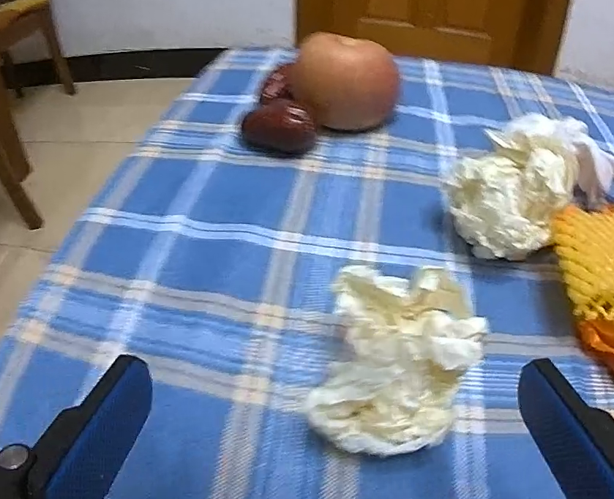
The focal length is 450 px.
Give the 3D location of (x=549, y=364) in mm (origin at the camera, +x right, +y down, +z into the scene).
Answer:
(58, 28, 95)

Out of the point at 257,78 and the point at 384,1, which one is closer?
the point at 257,78

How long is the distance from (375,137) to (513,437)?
0.699 ft

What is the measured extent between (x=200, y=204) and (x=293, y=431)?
14.3 cm

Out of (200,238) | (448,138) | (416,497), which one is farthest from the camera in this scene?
(448,138)

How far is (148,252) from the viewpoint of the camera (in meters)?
0.225

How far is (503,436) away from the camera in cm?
15.1

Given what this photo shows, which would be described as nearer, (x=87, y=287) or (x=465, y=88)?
(x=87, y=287)

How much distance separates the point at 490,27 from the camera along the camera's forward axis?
5.028 ft

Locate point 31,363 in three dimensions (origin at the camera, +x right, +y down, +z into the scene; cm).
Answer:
(-12.8, 5.3, 17.5)

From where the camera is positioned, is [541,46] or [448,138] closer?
[448,138]

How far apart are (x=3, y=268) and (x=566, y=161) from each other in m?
1.238

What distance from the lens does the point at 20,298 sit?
3.047 feet

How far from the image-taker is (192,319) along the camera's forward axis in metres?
0.195

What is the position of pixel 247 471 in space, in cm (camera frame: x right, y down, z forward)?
(-2.2, 8.0, 14.7)

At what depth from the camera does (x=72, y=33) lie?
61.44 inches

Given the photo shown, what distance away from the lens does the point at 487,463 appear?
14.4 centimetres

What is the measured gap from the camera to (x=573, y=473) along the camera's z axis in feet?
0.238

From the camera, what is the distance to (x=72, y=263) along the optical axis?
0.720 feet

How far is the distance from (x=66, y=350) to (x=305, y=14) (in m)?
1.555

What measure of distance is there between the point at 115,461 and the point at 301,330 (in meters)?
0.113

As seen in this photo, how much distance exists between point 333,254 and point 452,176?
0.071 metres

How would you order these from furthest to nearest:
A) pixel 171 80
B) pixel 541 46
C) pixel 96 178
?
pixel 171 80 > pixel 541 46 > pixel 96 178
